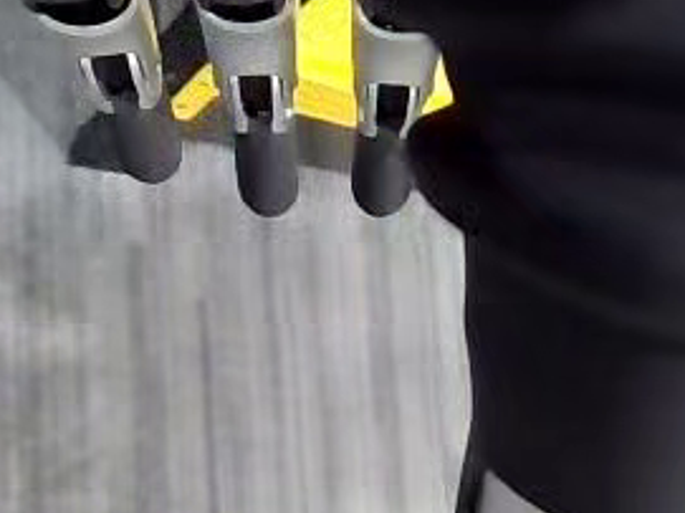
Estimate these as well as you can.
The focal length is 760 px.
Prompt: So how far away from us is point (x=564, y=413) in this picture? I need it in inches. Reply in plain English.
Response: The depth is 2.6 in.

Prompt: In this image, is point (x=21, y=428) over 42 in away from the camera? True or false?
Response: False

Prompt: Need depth of point (x=266, y=94) from the camera. I need it in inches. Reply in plain English.
Response: It's about 6.8 in away.

Prompt: Which is farther away in this picture, point (x=516, y=471) or point (x=155, y=82)? Reply in plain English.
Response: Point (x=155, y=82), by depth.

Prompt: the depth at point (x=11, y=483)? I need it in inches. Reply in plain English.
Response: 22.4 in, roughly.

